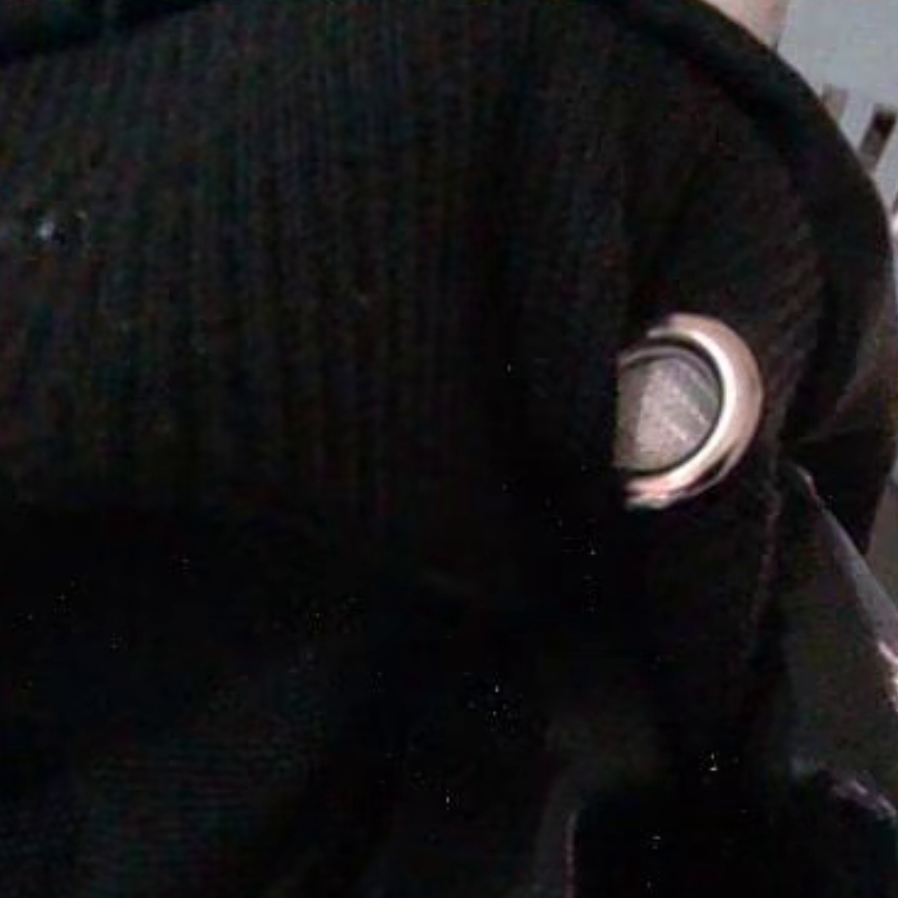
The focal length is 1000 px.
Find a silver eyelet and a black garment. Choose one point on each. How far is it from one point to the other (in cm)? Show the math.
Silver eyelet: at (690, 386), depth ≈ 6.5 cm
Black garment: at (249, 671), depth ≈ 7.1 cm
Offset in the image plane ≈ 3.7 cm
Depth offset = 7.1 − 6.5 = 0.6 cm
Total distance = √(offset in the image plane² + depth offset²) = √(3.7² + 0.6²) = 3.7 cm
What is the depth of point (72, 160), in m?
0.060
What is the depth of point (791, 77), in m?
0.069
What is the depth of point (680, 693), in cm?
6.3
